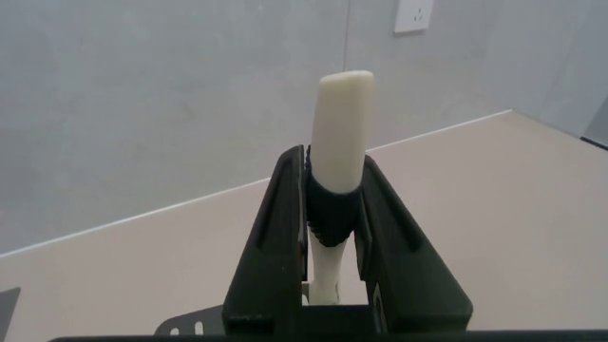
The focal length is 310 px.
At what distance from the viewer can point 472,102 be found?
807 mm

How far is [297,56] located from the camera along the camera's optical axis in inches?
20.30

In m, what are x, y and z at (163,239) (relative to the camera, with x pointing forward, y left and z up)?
(0.492, 0.222, -0.101)

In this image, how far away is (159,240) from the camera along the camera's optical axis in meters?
0.49

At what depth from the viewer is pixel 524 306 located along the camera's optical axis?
0.41 meters

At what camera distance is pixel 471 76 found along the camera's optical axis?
0.74 meters

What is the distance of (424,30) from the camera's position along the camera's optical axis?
0.59m

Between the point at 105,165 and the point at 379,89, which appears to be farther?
the point at 379,89

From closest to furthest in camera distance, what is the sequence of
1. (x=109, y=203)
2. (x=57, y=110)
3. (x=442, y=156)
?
(x=57, y=110) → (x=109, y=203) → (x=442, y=156)

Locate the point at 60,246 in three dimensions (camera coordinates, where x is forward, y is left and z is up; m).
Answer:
(0.473, 0.375, -0.108)

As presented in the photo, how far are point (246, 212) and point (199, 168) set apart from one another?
0.377 ft

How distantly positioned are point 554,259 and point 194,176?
610 millimetres

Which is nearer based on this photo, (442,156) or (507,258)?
(507,258)

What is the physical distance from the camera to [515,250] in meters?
0.49

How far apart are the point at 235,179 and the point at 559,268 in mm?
560

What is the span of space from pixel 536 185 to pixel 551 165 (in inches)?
4.58

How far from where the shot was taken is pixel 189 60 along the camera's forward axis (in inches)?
17.48

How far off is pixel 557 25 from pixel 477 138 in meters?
0.34

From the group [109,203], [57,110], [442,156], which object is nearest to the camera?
[57,110]

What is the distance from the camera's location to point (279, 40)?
1.595 feet

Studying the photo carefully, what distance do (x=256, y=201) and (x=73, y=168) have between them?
0.945 feet

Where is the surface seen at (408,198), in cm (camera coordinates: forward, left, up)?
(59.0, -20.0, -4.1)

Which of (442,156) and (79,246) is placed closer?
(79,246)
